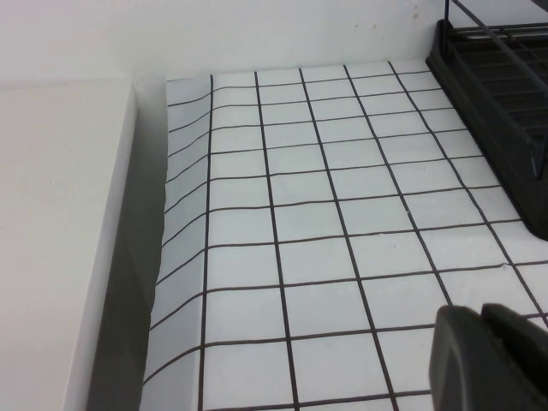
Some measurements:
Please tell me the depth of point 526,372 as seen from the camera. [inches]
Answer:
That's 3.5 inches.
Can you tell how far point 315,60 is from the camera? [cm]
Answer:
Its depth is about 62.1 centimetres.
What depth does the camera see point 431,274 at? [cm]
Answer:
Approximately 37.2 centimetres.
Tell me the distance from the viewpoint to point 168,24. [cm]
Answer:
Close to 58.0 centimetres.
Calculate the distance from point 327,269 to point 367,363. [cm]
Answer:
Approximately 8.0 centimetres.
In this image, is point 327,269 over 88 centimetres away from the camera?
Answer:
no
